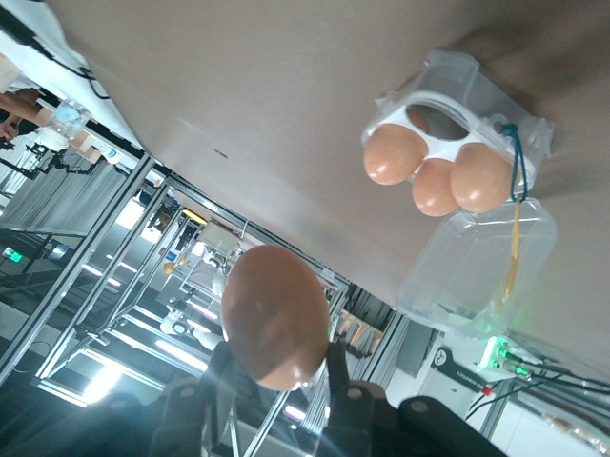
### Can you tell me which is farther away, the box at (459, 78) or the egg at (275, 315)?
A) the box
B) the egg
A) the box

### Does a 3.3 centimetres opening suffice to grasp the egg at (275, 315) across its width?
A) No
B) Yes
A) No

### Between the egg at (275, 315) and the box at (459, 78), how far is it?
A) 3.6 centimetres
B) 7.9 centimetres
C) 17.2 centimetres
C) 17.2 centimetres

